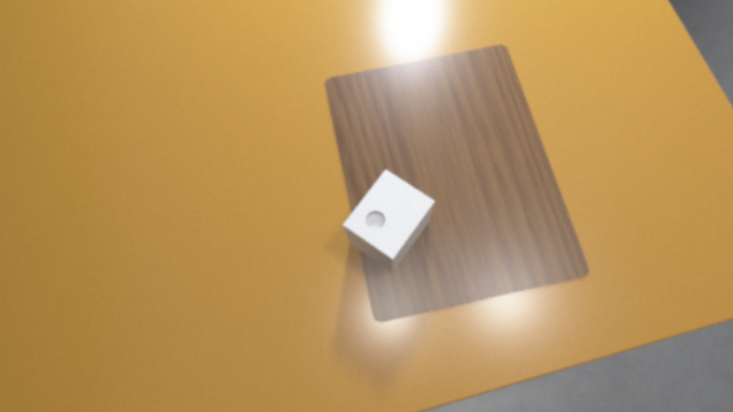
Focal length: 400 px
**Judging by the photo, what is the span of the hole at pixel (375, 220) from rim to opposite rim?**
0.7 inches

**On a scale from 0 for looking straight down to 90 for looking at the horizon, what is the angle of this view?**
21 deg

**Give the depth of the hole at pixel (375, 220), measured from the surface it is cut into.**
0.3 inches

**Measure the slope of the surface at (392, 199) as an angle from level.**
0 deg

